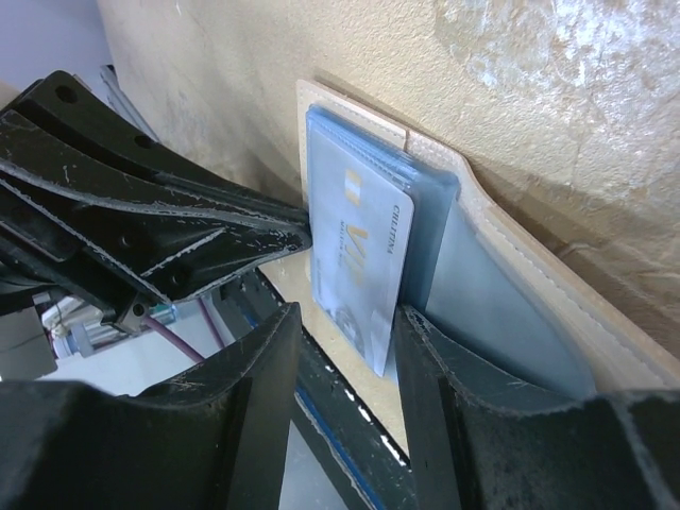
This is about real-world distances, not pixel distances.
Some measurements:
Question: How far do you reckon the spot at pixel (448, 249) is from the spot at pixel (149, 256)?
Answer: 13.8 cm.

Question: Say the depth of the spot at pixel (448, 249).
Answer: 12.0 cm.

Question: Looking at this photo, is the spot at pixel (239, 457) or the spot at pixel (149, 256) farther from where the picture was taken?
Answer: The spot at pixel (149, 256).

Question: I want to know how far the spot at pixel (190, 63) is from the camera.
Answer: 26.9 cm.

